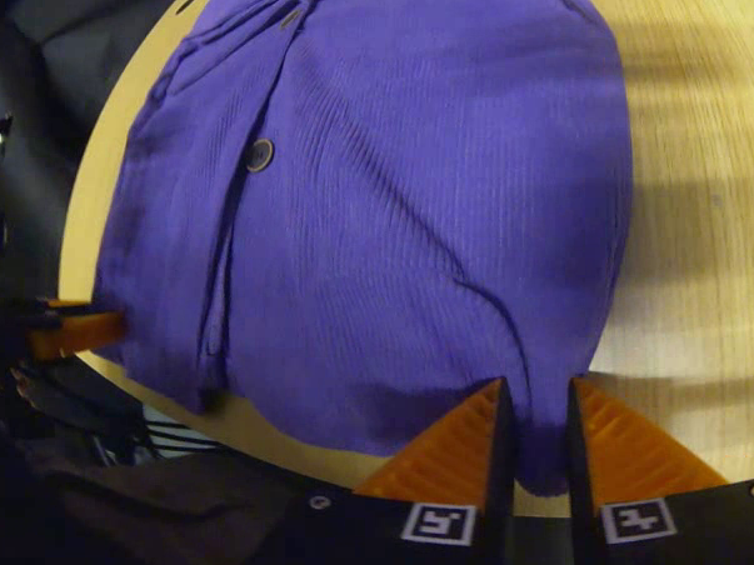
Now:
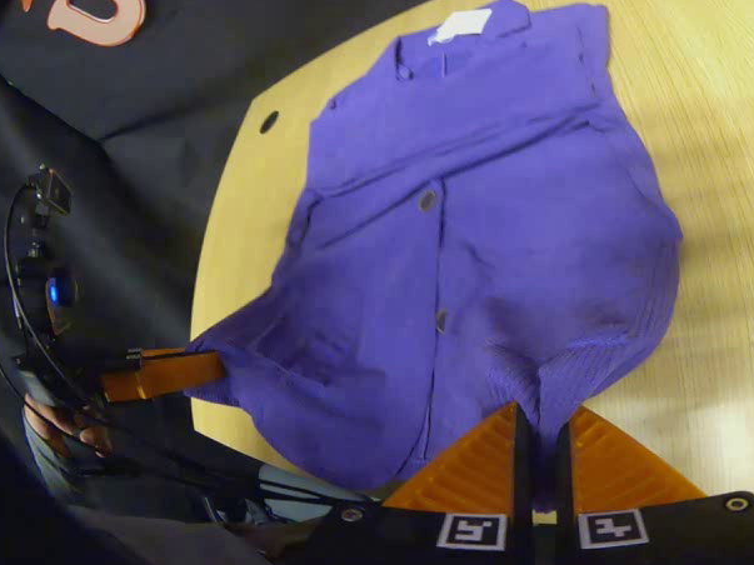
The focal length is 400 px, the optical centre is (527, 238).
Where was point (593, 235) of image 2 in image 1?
[471, 30]
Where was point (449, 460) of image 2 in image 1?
on the gripper
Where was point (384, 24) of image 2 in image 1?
out of view
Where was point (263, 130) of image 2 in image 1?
[178, 12]
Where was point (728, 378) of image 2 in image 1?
[674, 249]
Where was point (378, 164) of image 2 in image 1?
out of view
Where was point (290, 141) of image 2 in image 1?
[196, 14]
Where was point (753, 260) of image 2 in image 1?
[712, 79]
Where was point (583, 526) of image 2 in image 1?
on the gripper
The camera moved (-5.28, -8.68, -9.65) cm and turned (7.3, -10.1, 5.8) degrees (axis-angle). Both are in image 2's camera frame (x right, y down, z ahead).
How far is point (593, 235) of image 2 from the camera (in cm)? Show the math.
In image 1: (471, 30)
Lens distortion: too large to triangulate
Estimated depth ~ 28.0 cm
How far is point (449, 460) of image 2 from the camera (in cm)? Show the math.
In image 1: it moves with the camera, so can't triangulate
Estimated depth ~ 10.0 cm
